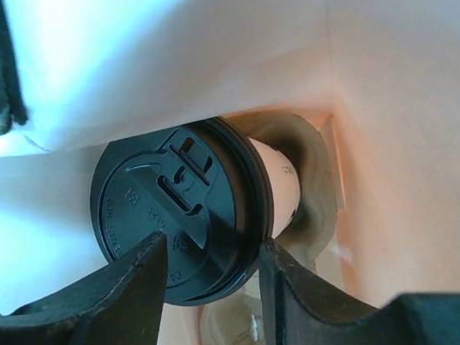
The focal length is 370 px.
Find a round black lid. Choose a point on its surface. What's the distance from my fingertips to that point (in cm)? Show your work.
Where the fingertips would meet: pixel (212, 242), depth: about 14.9 cm
Round black lid: pixel (181, 184), depth: about 16.9 cm
Forward = object depth - fingertip depth = 16.9 - 14.9 = 2.0 cm
Right of the fingertips: about -1.5 cm
Down from the fingertips: about -2.4 cm
Straight-line distance = sqrt(forward^2 + right^2 + down^2) = sqrt(2.0^2 + (-1.5)^2 + (-2.4)^2) = 3.5 cm
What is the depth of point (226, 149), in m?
0.167
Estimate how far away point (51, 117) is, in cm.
6.0
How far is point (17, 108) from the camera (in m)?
0.053
